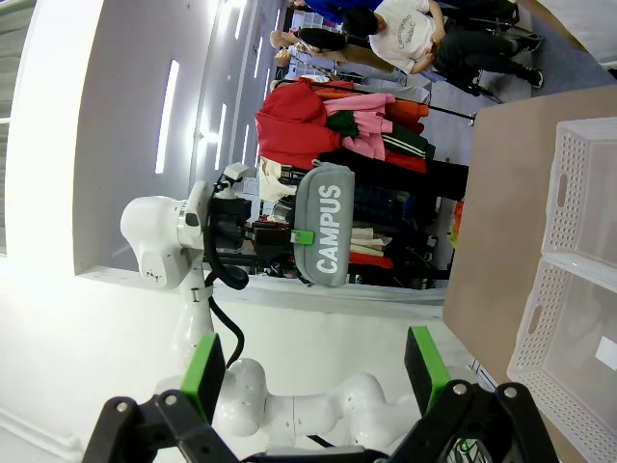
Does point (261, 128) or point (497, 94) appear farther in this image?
point (497, 94)

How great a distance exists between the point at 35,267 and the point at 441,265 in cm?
310.3

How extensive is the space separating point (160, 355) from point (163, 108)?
216.5 centimetres

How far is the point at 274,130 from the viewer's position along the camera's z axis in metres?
1.790

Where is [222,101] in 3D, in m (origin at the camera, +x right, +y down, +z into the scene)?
(-1.292, -1.989, 4.744)

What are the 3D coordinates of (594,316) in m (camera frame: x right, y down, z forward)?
(0.432, 0.121, 0.394)

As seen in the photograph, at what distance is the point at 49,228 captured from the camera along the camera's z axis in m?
1.680

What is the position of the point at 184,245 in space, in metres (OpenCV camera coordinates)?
(-0.220, 0.014, 0.583)

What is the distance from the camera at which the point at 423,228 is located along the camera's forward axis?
333.2 cm

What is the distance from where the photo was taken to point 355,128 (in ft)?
5.654

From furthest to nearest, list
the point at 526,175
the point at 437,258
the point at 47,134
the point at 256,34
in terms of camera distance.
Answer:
the point at 256,34, the point at 437,258, the point at 47,134, the point at 526,175

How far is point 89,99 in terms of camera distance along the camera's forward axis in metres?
1.653

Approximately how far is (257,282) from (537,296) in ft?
6.274

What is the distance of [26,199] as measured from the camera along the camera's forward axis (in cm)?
162.4

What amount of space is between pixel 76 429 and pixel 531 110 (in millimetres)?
3157

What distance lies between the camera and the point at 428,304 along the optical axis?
7.083 ft

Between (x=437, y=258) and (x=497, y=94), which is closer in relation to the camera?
(x=497, y=94)

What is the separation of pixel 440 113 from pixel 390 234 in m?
1.723

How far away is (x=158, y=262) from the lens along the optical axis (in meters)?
0.572

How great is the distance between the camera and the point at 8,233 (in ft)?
5.411

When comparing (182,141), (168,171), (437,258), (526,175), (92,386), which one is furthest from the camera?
(182,141)

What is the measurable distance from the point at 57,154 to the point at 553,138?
222.4 cm
